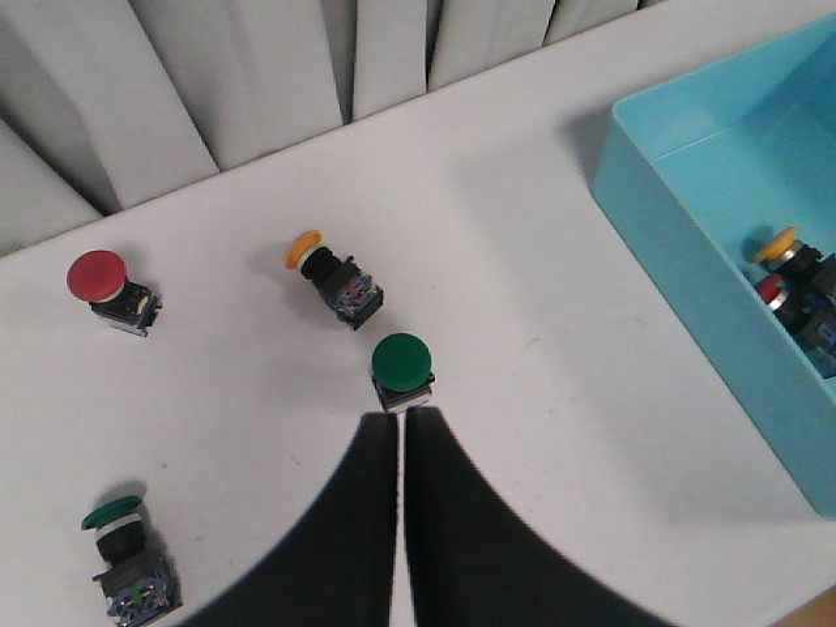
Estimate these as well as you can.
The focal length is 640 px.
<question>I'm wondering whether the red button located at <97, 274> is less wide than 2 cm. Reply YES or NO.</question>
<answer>NO.</answer>
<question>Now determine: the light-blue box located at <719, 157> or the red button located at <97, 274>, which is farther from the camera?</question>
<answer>light-blue box</answer>
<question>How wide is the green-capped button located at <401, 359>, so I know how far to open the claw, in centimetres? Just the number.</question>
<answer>3.7</answer>
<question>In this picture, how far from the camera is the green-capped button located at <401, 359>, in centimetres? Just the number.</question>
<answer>41.2</answer>
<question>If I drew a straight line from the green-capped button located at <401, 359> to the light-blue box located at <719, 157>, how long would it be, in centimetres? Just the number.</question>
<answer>34.8</answer>
